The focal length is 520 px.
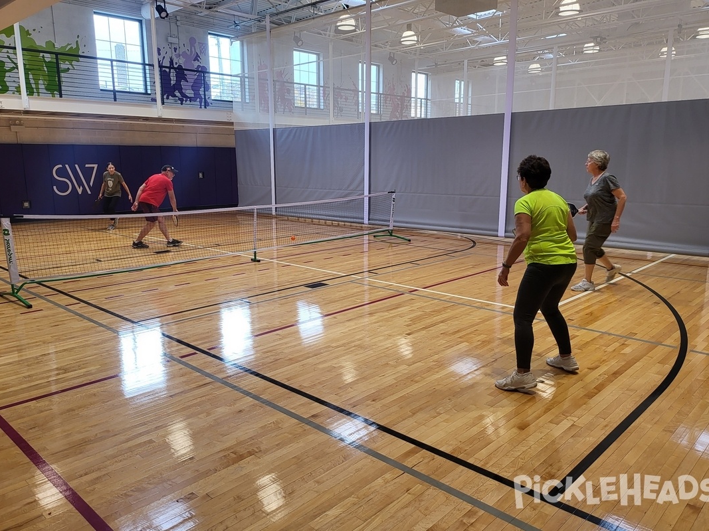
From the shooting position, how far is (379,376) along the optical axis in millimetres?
4282

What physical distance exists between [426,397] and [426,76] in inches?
433

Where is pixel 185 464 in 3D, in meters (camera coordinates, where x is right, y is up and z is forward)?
(-0.99, -1.16, 3.05)

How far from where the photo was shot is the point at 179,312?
20.3 ft

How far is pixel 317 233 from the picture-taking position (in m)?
12.9

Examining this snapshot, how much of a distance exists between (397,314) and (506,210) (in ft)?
21.5

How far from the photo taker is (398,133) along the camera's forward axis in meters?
13.3

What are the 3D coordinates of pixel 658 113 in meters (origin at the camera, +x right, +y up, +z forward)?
(5.48, 2.73, 9.45)

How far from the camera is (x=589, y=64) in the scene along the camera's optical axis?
10304 mm

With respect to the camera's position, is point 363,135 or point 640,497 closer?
point 640,497

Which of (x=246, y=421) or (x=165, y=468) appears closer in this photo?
(x=165, y=468)

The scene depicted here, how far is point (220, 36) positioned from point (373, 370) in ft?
63.6

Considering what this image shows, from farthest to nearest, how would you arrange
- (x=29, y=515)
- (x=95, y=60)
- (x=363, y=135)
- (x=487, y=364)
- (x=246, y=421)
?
1. (x=95, y=60)
2. (x=363, y=135)
3. (x=487, y=364)
4. (x=246, y=421)
5. (x=29, y=515)

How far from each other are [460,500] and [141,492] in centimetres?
168

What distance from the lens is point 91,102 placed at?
15.4m

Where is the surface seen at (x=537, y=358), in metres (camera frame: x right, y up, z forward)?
(1.63, -0.82, 4.66)

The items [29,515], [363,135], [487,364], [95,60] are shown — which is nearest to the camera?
[29,515]

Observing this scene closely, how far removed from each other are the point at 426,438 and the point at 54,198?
15378mm

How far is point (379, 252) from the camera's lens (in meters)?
10.2

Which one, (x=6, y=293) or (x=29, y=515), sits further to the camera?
(x=6, y=293)

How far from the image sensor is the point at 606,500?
8.87 ft

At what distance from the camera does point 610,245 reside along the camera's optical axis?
1034cm

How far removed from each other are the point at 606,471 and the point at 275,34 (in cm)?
1539
